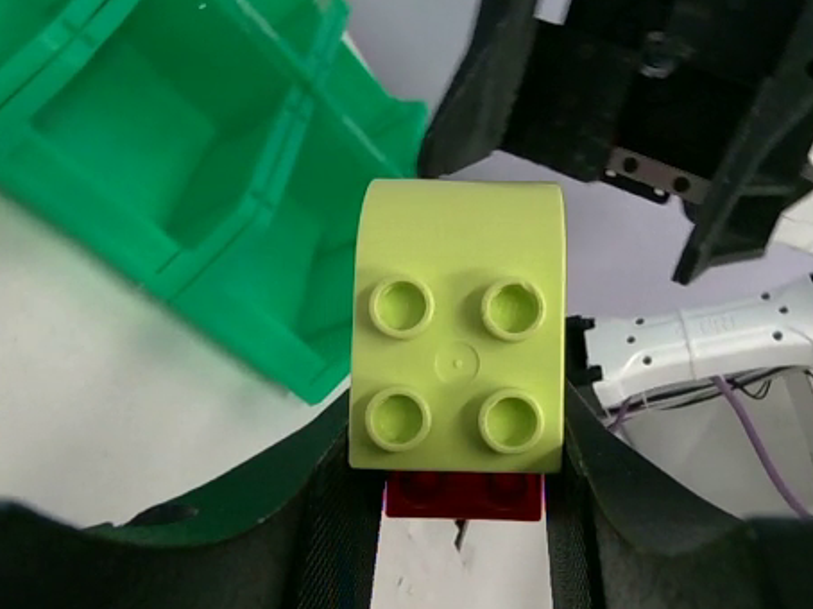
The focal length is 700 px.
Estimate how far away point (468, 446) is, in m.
0.103
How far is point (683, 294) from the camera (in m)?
0.887
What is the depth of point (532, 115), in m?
0.254
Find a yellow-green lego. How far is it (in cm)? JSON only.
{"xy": [462, 260], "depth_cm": 10.5}
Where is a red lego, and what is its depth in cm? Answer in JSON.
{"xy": [414, 493], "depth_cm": 11.5}
